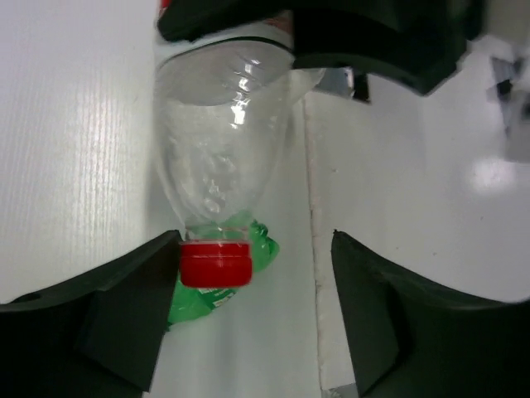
The red cap is roughly 1.9 centimeters across.
Measured along its longest side, the red cap is about 3.1 centimeters.
From the bottle near (224, 99) to the red cap near (210, 264) it is 7.0 centimeters.
